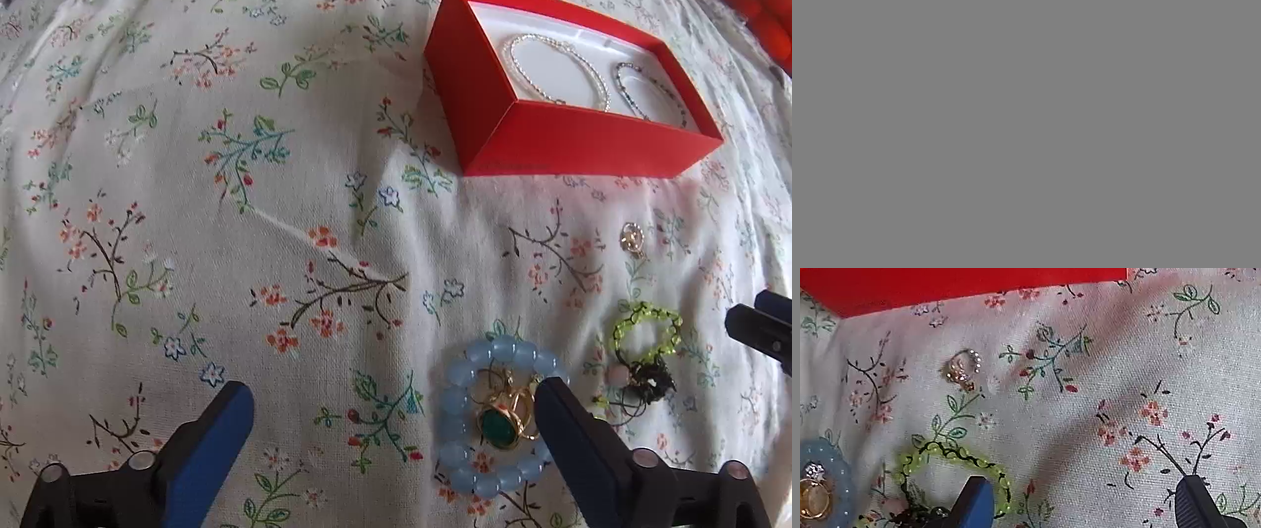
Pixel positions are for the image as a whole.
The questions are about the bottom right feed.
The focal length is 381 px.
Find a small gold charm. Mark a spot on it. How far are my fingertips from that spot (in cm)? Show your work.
Where the fingertips would meet: pixel (1091, 492), depth ≈ 12.9 cm
Small gold charm: pixel (962, 365), depth ≈ 18.0 cm
Forward = object depth − fingertip depth = 18.0 − 12.9 = 5.1 cm
Right of the fingertips ≈ -6.2 cm
Down from the fingertips ≈ -4.8 cm
Total distance = √(forward² + right² + down²) = √(5.1² + (-6.2)² + (-4.8)²) = 9.4 cm
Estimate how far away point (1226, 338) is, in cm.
16.1
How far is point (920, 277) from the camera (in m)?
0.17
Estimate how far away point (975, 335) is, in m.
0.18
